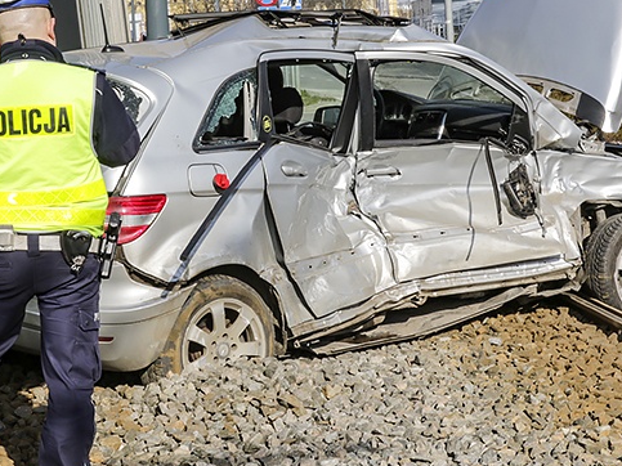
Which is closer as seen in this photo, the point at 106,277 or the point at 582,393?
the point at 106,277

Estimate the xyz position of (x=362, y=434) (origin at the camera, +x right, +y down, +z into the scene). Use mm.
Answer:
(242, 950, 5940)

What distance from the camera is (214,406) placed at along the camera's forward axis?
6.14 m

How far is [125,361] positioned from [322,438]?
1.07 meters

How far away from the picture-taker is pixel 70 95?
4686mm

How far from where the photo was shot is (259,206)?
666 centimetres

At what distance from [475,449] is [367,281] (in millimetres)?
1639

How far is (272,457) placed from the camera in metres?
5.66

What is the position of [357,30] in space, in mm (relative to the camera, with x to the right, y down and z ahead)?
(282, -1233, 7554)

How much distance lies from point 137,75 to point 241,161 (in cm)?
71

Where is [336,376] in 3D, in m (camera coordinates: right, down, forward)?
(0.14, 0.76, 6.69)

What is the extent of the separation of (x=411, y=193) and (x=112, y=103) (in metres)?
2.95

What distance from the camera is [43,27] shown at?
16.0ft

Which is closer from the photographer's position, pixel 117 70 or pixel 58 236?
pixel 58 236

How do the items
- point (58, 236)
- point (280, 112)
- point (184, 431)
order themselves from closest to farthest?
point (58, 236), point (184, 431), point (280, 112)

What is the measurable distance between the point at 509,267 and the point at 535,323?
654mm

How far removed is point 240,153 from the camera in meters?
6.63

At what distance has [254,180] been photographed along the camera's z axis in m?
6.63

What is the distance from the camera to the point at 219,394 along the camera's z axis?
246 inches

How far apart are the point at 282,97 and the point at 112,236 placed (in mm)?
2449

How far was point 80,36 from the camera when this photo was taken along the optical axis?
333 inches

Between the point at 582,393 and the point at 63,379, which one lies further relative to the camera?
the point at 582,393

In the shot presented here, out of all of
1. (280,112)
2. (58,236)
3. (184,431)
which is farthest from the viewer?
(280,112)
